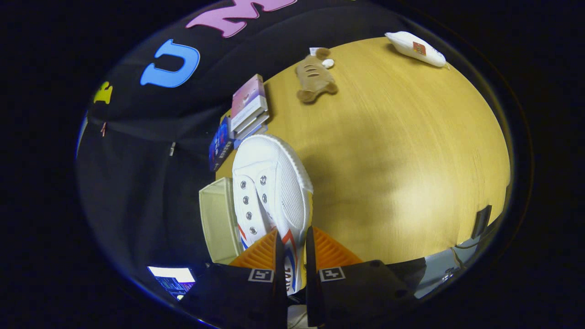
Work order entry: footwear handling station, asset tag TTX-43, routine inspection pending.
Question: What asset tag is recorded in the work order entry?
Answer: The recorded asset tag is TTX-43.

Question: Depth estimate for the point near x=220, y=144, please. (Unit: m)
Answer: 0.581

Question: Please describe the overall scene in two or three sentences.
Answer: A wide-angle camera looks down on a light wooden table, where a white shoe lies in front of a gripper with orange and black parts. A cream-coloured container, some book-like or box-like items, a tan soft object and a white object are also present. Black fabric bearing large colourful letters borders the table.

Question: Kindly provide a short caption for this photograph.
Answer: A gripper reaches a white shoe on a wooden table.

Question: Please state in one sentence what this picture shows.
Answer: The picture shows a fisheye view of a gripper positioned at a white shoe on a wooden table, with several other items nearby.

